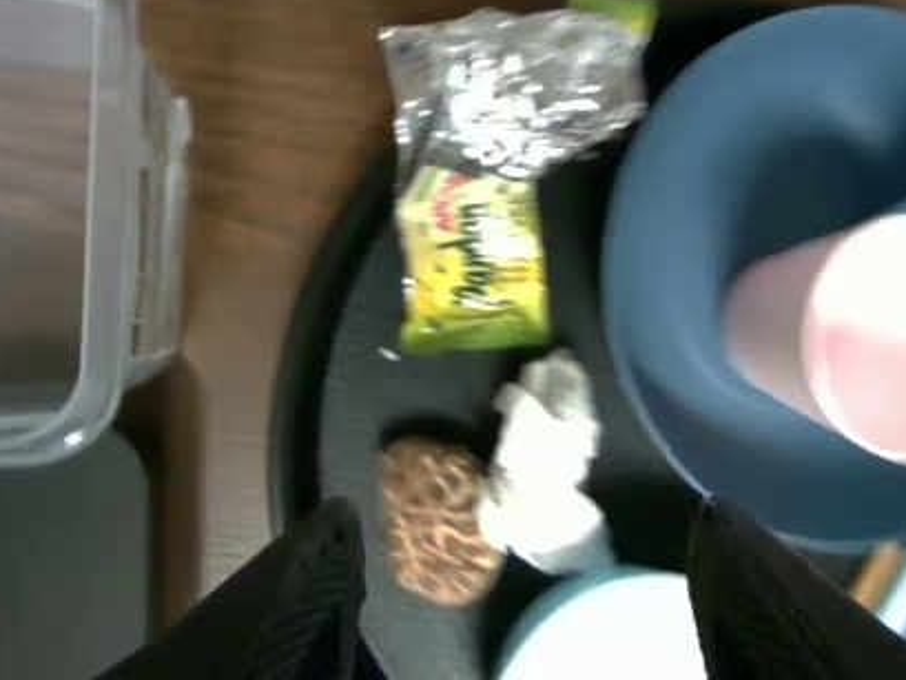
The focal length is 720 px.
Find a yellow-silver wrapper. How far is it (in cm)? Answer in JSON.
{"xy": [479, 171], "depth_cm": 26.3}
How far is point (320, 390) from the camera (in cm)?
26.9
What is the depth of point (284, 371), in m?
0.255
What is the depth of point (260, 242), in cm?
27.2
